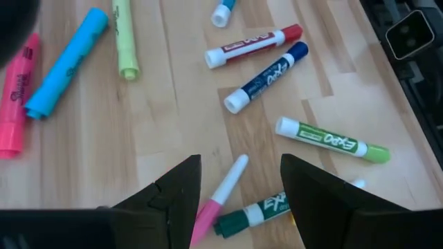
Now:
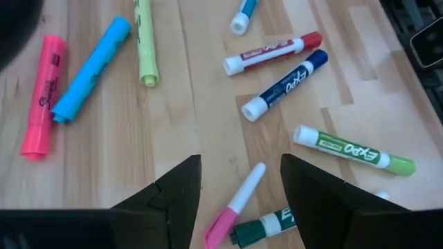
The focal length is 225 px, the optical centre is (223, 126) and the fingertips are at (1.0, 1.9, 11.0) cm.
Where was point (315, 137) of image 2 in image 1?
[296, 129]
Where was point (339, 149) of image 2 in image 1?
[319, 139]
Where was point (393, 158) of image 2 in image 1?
[370, 147]
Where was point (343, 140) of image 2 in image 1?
[323, 131]
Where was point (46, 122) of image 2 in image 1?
[19, 118]
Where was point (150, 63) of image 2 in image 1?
[130, 56]
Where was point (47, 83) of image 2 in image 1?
[19, 77]
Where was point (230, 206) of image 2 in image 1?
[214, 198]
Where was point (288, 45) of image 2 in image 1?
[269, 38]
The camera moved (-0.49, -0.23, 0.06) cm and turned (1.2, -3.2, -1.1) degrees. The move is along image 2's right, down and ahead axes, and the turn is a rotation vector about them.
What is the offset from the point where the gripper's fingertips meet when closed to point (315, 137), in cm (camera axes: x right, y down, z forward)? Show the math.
Same point in image 1: (296, 129)
Lens distortion: small
Without the rotation = (296, 129) rotated by (-1.2, 3.2, 1.1) degrees = (310, 135)
Disparity in x = 310 − 315 = -5 px, too small to triangulate
Estimated depth ≈ 21.1 cm
Right of the camera = (x − centre x) × depth / focal length = (315 − 223) × 21.1 / 225 = 8.6 cm
Down from the camera = (y − centre y) × depth / focal length = (137 − 126) × 21.1 / 225 = 1.0 cm
Offset = (right, down, depth) − fingertips = (8.6, 1.0, 21.1) − (1.0, 1.9, 11.0) = (7.6, -0.9, 10.1) cm
Would closing now pinch that exact spot? no
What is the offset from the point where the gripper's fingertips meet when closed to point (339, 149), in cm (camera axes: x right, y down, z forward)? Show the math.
Same point in image 1: (319, 139)
Lens distortion: small
Without the rotation = (319, 139) rotated by (-1.2, 3.2, 1.1) degrees = (334, 146)
Disparity in x = 334 − 339 = -5 px, too small to triangulate
Estimated depth ≈ 21.2 cm
Right of the camera ≈ 11.1 cm
Down from the camera ≈ 2.1 cm
Offset = (right, down, depth) − fingertips = (11.1, 2.1, 21.2) − (1.0, 1.9, 11.0) = (10.1, 0.2, 10.2) cm
Would closing now pinch that exact spot? no
